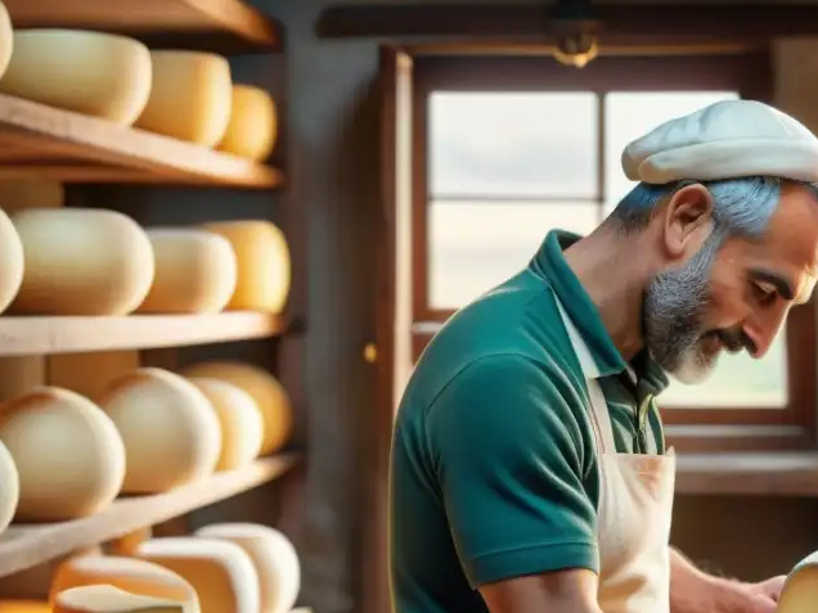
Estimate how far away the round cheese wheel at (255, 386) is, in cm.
384.0
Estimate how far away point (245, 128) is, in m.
3.73
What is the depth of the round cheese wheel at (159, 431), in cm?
317.2
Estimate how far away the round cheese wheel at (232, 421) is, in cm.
355.7
